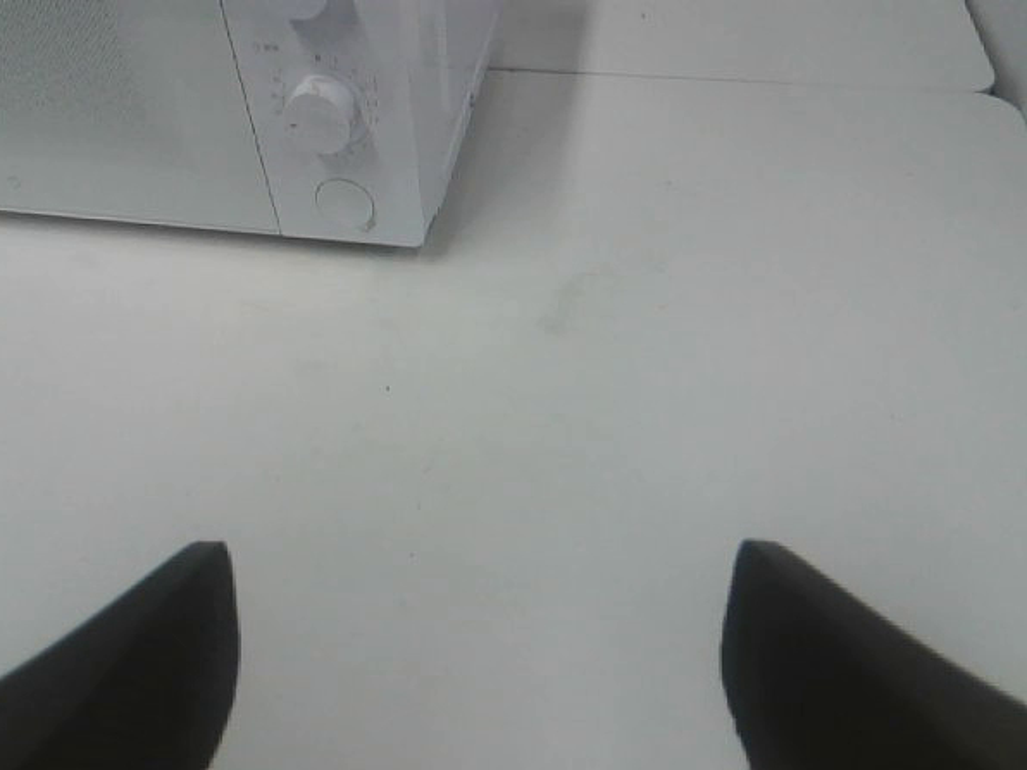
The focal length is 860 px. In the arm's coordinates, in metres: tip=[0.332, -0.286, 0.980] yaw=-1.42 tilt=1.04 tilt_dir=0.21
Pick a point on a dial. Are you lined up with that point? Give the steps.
Dial: pixel (323, 112)
Spot straight below the gripper: below the image
Gap right in the image ≈ -0.088 m
Gap up in the image ≈ 0.341 m
Image right, in the arm's axes = (cos(yaw), sin(yaw)) = (cos(-1.42), sin(-1.42)) = (0.150, -0.989)
Image up, in the arm's axes = (-sin(yaw), cos(yaw)) = (0.989, 0.150)
Move = gap right × image right + gap up × image up = -0.088 × (0.150, -0.989) + 0.341 × (0.989, 0.150) = (0.324, 0.138) m
Goal = tip + move = (0.332, -0.286) + (0.324, 0.138) = (0.656, -0.148) m
Distance to move = √(0.324² + 0.138²) = 0.352 m
Lined up (within 0.02 m)? 0.352 ≥ 0.02, so no
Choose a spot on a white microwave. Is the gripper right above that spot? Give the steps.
White microwave: pixel (416, 104)
Spot straight below the gripper: below the image
Gap right in the image ≈ -0.040 m
Gap up in the image ≈ 0.360 m
Image right, in the arm's axes = (cos(yaw), sin(yaw)) = (cos(-1.42), sin(-1.42)) = (0.150, -0.989)
Image up, in the arm's axes = (-sin(yaw), cos(yaw)) = (0.989, 0.150)
Move = gap right × image right + gap up × image up = -0.040 × (0.150, -0.989) + 0.360 × (0.989, 0.150) = (0.350, 0.094) m
Goal = tip + move = (0.332, -0.286) + (0.350, 0.094) = (0.682, -0.192) m
Distance to move = √(0.350² + 0.094²) = 0.362 m
Lined up (within 0.02 m)? 0.362 ≥ 0.02, so no
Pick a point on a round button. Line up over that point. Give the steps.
Round button: pixel (342, 205)
Spot straight below the gripper: below the image
Gap right in the image ≈ -0.094 m
Gap up in the image ≈ 0.355 m
Image right, in the arm's axes = (cos(yaw), sin(yaw)) = (cos(-1.42), sin(-1.42)) = (0.150, -0.989)
Image up, in the arm's axes = (-sin(yaw), cos(yaw)) = (0.989, 0.150)
Move = gap right × image right + gap up × image up = -0.094 × (0.150, -0.989) + 0.355 × (0.989, 0.150) = (0.337, 0.146) m
Goal = tip + move = (0.332, -0.286) + (0.337, 0.146) = (0.669, -0.140) m
Distance to move = √(0.337² + 0.146²) = 0.367 m
Lined up already (within 0.02 m)? 0.367 ≥ 0.02, so no
